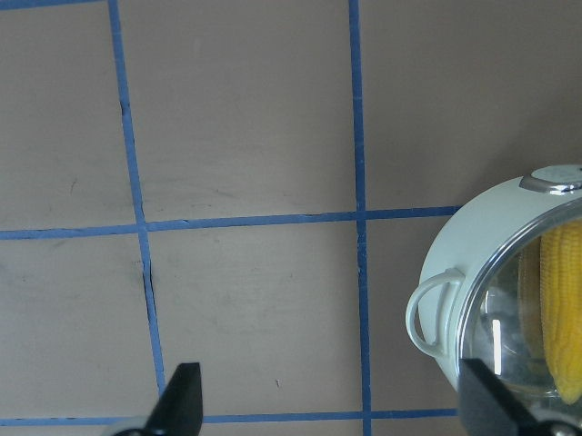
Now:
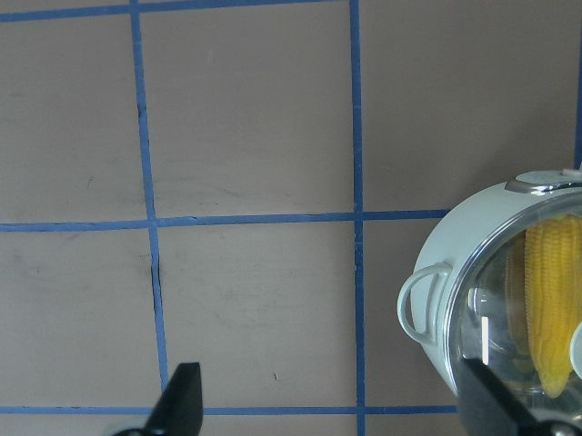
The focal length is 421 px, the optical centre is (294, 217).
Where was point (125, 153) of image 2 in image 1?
[110, 154]
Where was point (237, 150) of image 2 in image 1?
[230, 147]
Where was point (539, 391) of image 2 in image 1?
[555, 397]
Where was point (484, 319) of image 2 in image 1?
[495, 322]
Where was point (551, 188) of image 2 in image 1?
[572, 188]
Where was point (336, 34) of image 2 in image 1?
[334, 18]
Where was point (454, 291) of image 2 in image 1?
[468, 300]
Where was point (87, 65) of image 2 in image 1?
[64, 59]
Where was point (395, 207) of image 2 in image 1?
[400, 205]
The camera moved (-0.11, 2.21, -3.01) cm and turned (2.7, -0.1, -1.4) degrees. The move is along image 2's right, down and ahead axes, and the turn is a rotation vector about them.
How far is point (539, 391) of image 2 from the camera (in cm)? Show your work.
In image 1: (555, 397)
Lens distortion: small
Corrected for the turn = (555, 397) rotated by (-2.7, 0.1, 1.4) degrees = (557, 428)
Shift in y = 428 − 391 = 37 px
Pixels from centre = 428 − 217 = 211 px
Depth = (focal length × move down − pixels from centre × move ahead) / shift = (421 × 2.21 − 211 × (-3.01)) / 37 = (930.41 − (-635.11)) / 37 = 1565.52 / 37 = 42.3 cm
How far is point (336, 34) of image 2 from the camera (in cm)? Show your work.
In image 1: (334, 18)
Lens distortion: small
Corrected for the turn = (334, 18) rotated by (-2.7, 0.1, 1.4) degrees = (338, 43)
Shift in y = 43 − 34 = 9 px, too small to triangulate
Depth by eye ≈ 44.9 cm
